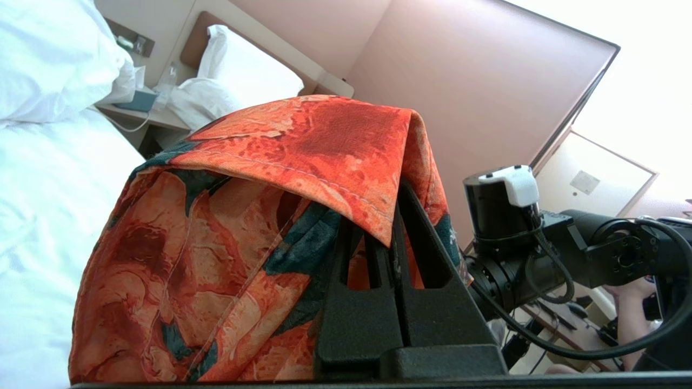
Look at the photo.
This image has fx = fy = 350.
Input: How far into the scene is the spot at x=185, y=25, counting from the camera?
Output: 1.650 m
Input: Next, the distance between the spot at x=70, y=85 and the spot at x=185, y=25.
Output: 0.994 m
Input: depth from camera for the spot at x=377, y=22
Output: 2.353 m
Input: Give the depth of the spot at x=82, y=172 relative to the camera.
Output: 0.754 m
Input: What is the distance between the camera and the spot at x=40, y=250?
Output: 0.525 m
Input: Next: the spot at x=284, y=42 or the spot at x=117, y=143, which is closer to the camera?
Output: The spot at x=117, y=143
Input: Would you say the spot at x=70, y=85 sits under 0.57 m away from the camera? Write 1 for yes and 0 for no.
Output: 0
